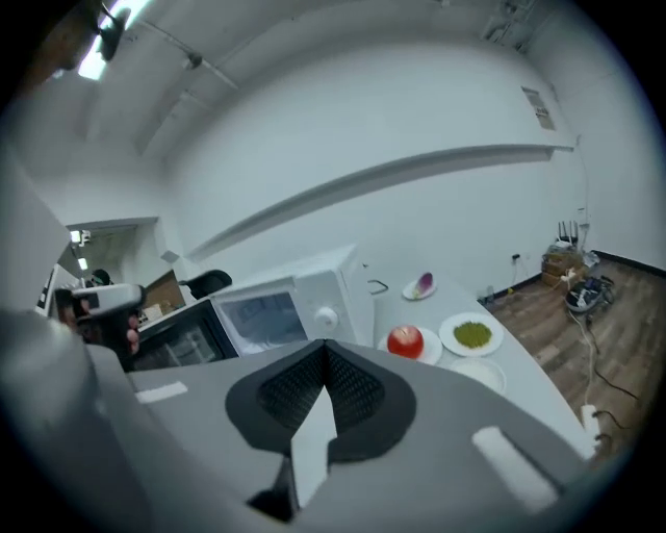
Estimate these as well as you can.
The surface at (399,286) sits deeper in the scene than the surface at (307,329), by 0.36 metres.
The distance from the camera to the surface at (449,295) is 0.47 metres.
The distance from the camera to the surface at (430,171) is 1.10 metres.
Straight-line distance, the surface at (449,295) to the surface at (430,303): 0.08 metres.
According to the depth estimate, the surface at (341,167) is 1.11 metres from the camera.
